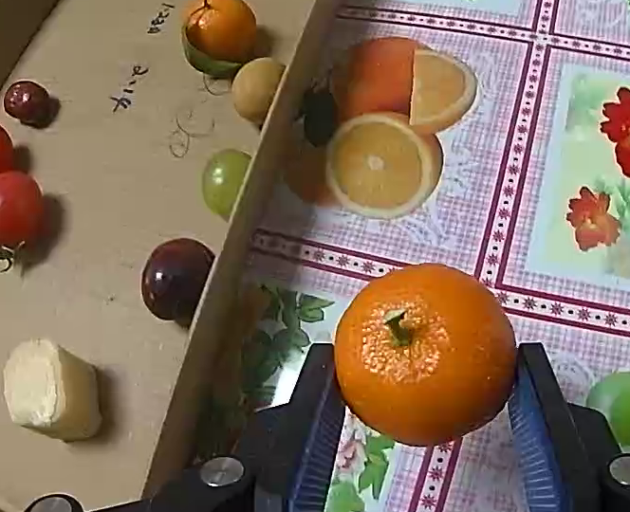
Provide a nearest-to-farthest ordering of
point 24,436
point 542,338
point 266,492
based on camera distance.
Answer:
1. point 266,492
2. point 542,338
3. point 24,436

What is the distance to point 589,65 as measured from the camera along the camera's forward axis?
217mm

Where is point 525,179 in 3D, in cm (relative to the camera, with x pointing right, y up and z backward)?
(7.7, 2.8, -20.4)

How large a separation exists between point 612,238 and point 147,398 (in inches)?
6.84

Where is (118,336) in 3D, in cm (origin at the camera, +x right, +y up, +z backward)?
(-7.5, -3.1, -21.2)

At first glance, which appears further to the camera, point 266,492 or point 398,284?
point 398,284

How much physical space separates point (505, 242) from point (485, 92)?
6.8 centimetres

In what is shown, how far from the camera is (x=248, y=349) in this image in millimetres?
204

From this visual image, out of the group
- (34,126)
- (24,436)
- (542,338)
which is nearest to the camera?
(542,338)

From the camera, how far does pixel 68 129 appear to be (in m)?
0.27

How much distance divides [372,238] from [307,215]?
27 millimetres

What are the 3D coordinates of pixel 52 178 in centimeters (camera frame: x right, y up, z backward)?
(-12.5, 3.3, -25.5)

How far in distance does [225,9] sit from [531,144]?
0.14 metres

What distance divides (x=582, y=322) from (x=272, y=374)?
10.5 centimetres

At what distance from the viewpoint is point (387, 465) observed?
17.6cm

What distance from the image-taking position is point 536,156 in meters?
0.20

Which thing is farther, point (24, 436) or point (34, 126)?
point (34, 126)

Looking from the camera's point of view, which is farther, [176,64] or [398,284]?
[176,64]

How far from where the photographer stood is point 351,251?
0.21 meters

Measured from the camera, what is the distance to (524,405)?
0.340 ft

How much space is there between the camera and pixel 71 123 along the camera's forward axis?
0.27 metres

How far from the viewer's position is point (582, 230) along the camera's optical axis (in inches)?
7.48

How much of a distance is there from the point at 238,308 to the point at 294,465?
12.8cm
